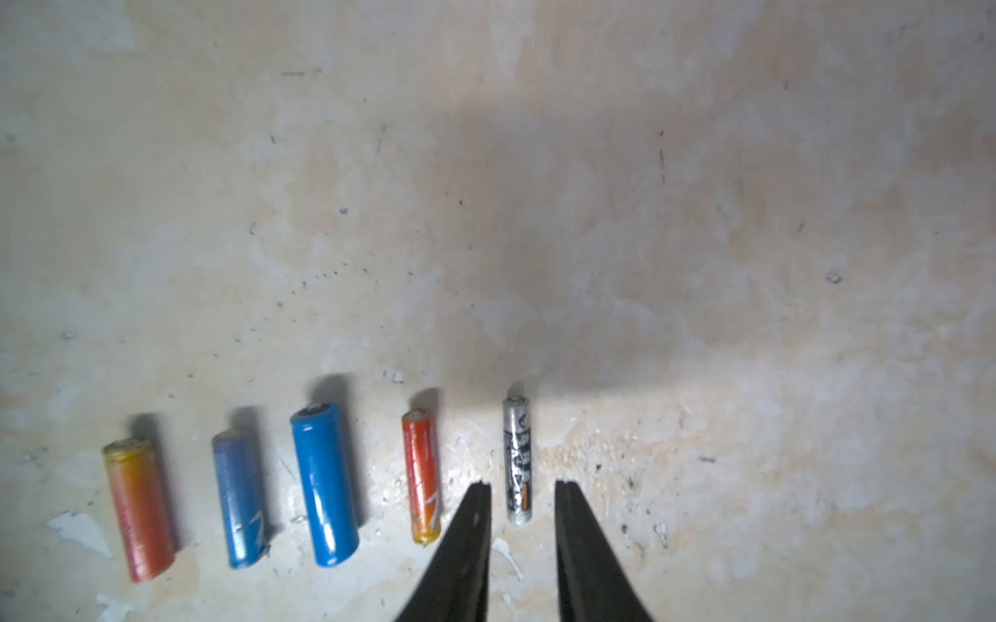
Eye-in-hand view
How long would the red-orange battery located at (129, 456) be if I held it up to a ruler (cm)? A rough figure will do.

It comes to about 4 cm.

Please, the length of the thicker blue battery located at (316, 424) (cm)? A rough figure will do.

Best guess, 5 cm.

Guess how far the red-orange battery located at (129, 456) is from the lens. In cm, please. A rough figure will do.

Its depth is about 11 cm.

